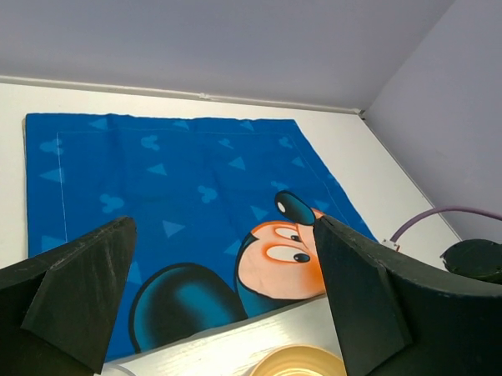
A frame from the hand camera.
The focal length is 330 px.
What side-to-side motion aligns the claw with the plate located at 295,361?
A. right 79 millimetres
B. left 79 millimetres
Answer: A
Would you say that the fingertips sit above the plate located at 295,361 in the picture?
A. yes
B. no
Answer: A
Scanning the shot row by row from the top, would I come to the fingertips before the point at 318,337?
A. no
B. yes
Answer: B
